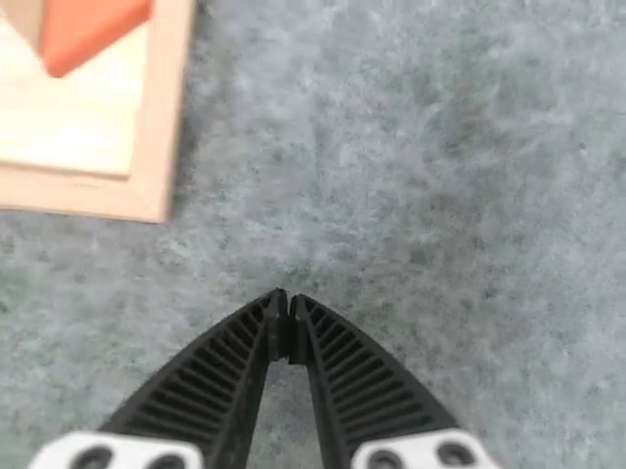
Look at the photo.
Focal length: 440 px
> Compute the depth of the spot at x=454, y=66 in camera coordinates.
(A) 15 centimeters
(B) 31 centimeters
(C) 63 centimeters
(D) 7 centimeters
A
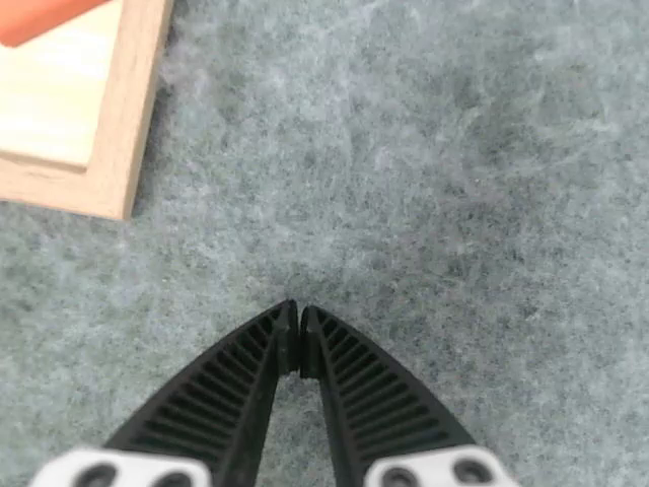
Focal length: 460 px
> Compute the depth of the spot at x=345, y=193 in camera coordinates.
(A) 24 centimeters
(B) 14 centimeters
B
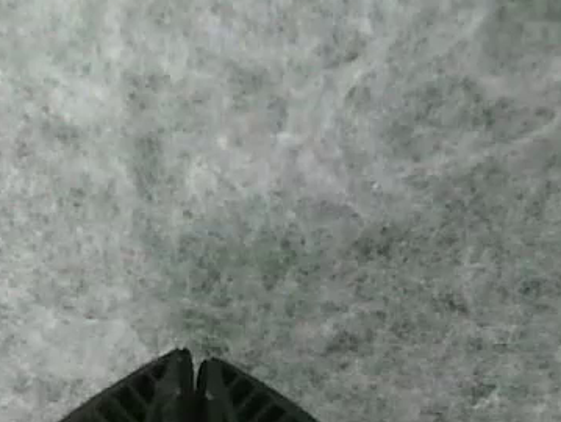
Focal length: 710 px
> Compute the depth of the spot at x=16, y=324 in camera coordinates.
(A) 13 centimeters
(B) 19 centimeters
A
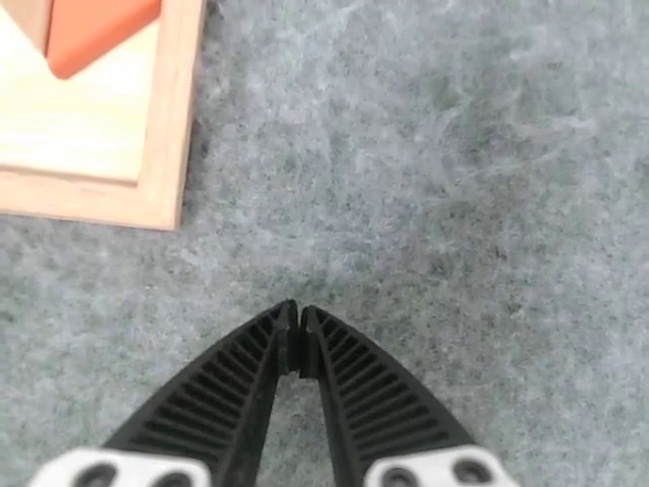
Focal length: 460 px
> Compute the depth of the spot at x=104, y=359 in camera coordinates.
(A) 22 centimeters
(B) 13 centimeters
B
